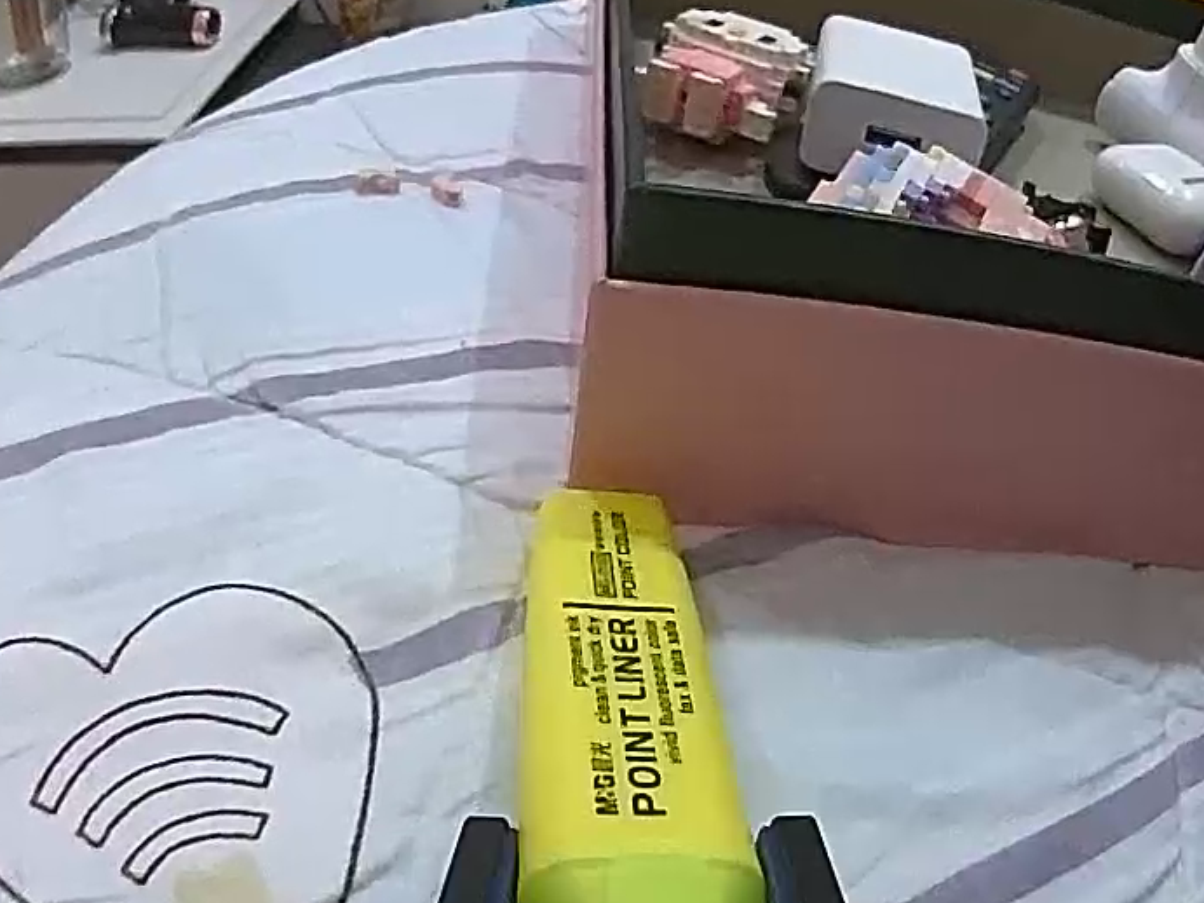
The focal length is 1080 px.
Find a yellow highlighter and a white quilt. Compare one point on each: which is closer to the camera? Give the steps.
Yellow highlighter: at (638, 870), depth ≈ 10.6 cm
White quilt: at (241, 445), depth ≈ 17.4 cm
Comparison: 10.6 < 17.4
Closer: yellow highlighter
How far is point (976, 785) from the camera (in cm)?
14.9
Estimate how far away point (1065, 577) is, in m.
0.182
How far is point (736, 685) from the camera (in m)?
0.156
